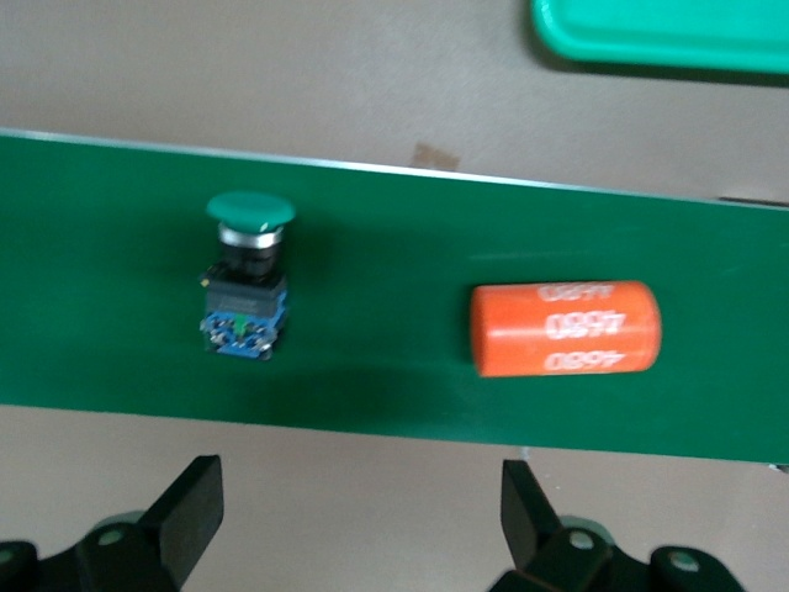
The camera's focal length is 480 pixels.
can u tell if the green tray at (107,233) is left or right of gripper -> Left
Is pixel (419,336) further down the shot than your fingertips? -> No
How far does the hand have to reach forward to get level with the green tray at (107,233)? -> 8.9 cm
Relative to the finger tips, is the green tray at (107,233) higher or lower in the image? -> Higher
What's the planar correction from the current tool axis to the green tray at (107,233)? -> Left: 13.6 cm and up: 8.3 cm
